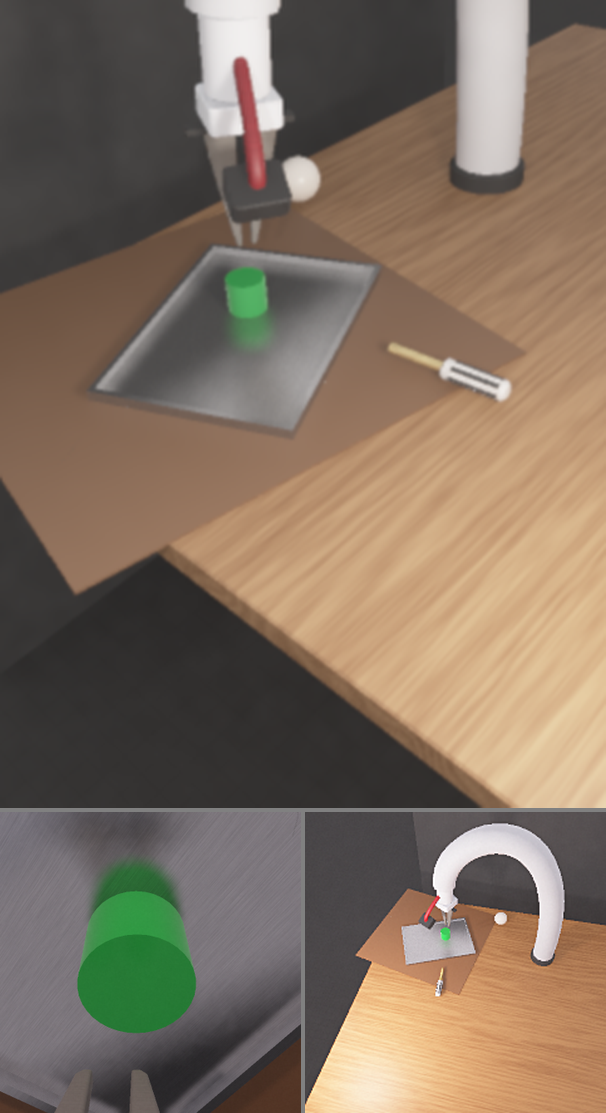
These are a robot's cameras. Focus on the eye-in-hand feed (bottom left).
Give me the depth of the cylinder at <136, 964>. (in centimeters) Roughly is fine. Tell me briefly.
Roughly 14 centimeters.
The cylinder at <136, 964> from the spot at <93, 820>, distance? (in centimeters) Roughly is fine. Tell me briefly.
Looks like 5 centimeters.
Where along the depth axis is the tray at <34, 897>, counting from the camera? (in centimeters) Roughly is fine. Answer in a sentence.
The depth is 16 centimeters.
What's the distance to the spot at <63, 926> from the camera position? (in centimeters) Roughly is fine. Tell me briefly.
17 centimeters from the camera.
